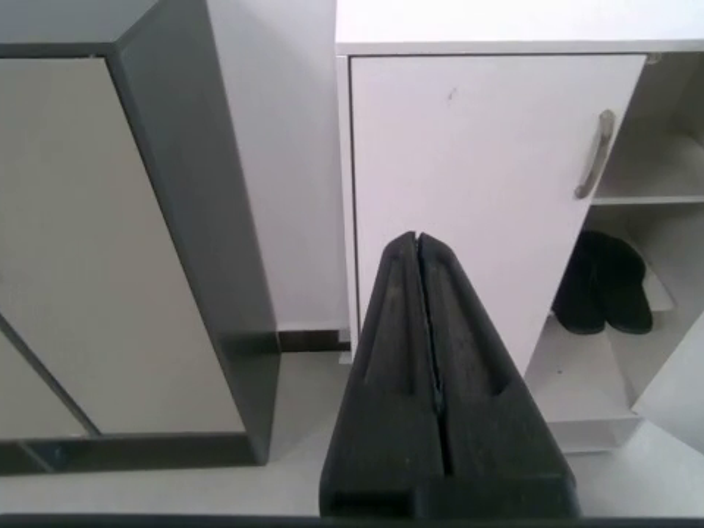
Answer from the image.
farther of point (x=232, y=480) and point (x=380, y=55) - Point (x=232, y=480).
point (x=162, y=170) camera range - 42.5 cm.
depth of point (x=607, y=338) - 81.1 cm.
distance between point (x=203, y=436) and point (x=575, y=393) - 58.8 cm.
